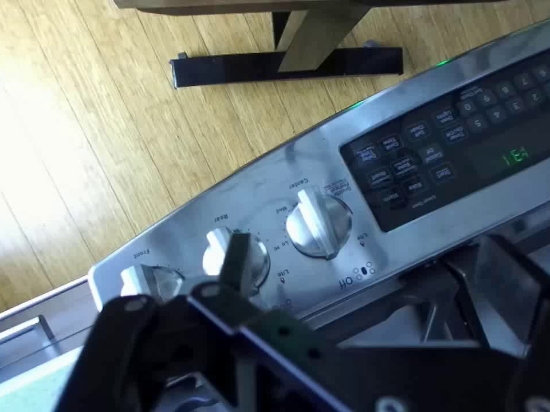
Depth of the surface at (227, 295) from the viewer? 115 mm
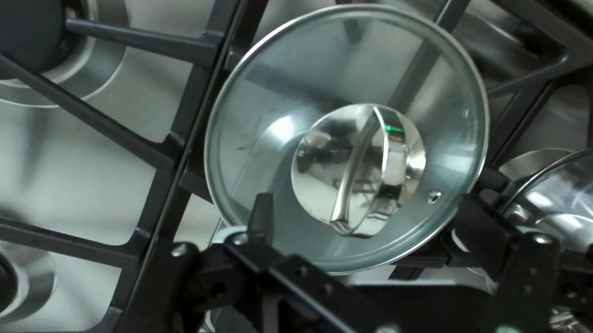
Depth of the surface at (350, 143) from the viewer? 182 mm
